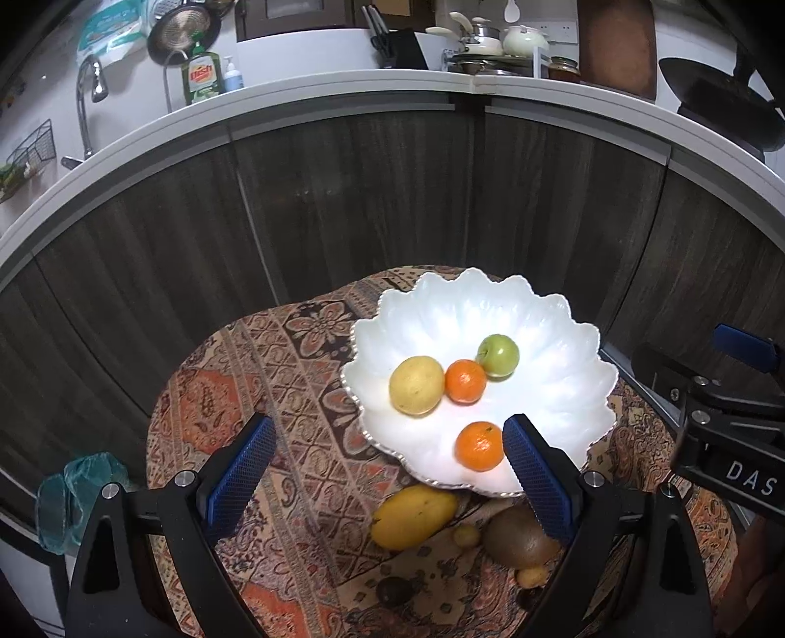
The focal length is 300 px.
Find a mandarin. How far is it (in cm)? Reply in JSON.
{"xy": [465, 381], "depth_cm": 29.3}
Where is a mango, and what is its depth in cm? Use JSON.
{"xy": [412, 516], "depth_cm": 21.0}
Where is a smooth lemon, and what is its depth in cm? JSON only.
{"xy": [416, 384], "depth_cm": 27.7}
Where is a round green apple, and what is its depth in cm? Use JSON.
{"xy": [498, 355], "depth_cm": 30.8}
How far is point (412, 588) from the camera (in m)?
0.177
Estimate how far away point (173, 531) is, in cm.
4.6
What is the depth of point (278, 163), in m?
0.381
